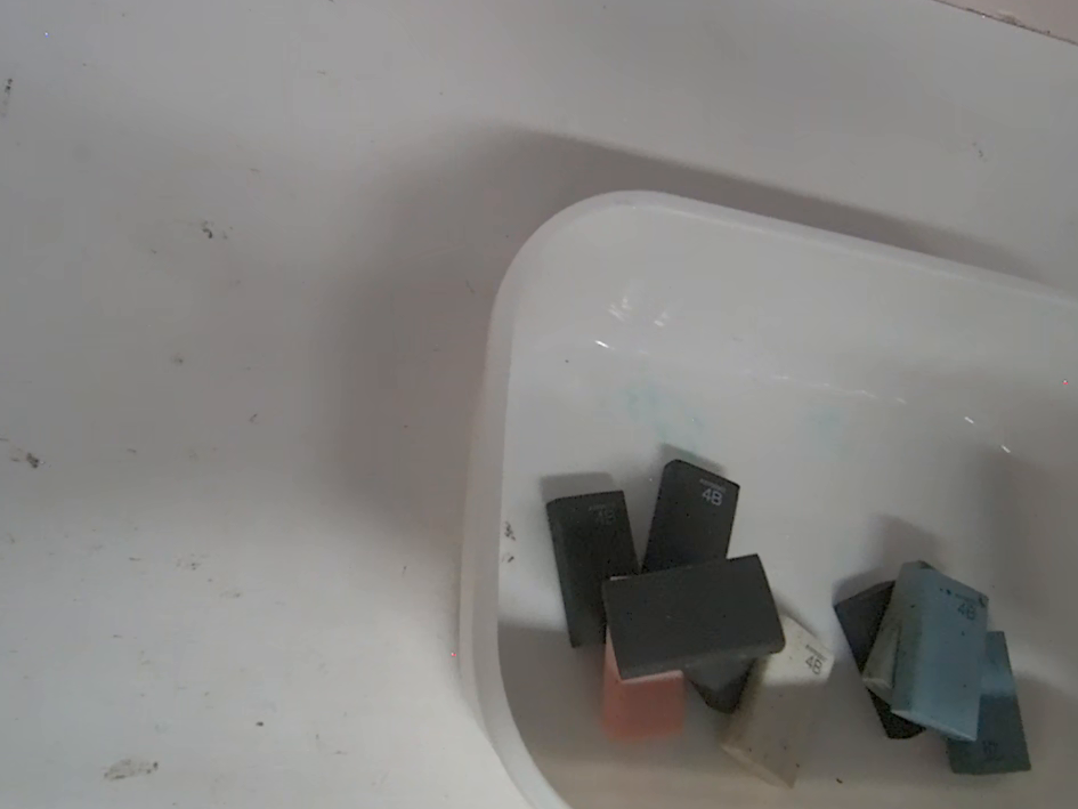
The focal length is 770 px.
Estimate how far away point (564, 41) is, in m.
0.303
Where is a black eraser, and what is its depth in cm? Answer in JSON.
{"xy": [697, 501], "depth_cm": 25.3}
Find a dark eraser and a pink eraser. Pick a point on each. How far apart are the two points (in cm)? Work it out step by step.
Dark eraser: at (689, 615), depth ≈ 21.0 cm
Pink eraser: at (643, 705), depth ≈ 22.7 cm
Difference in the image plane ≈ 2.9 cm
Depth difference = 22.7 - 21.0 = 1.7 cm
Straight-line distance = sqrt(difference in the image plane^2 + depth difference^2) = sqrt(2.9^2 + 1.7^2) = 3.4 cm
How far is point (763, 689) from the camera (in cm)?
24.2
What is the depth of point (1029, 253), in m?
0.337
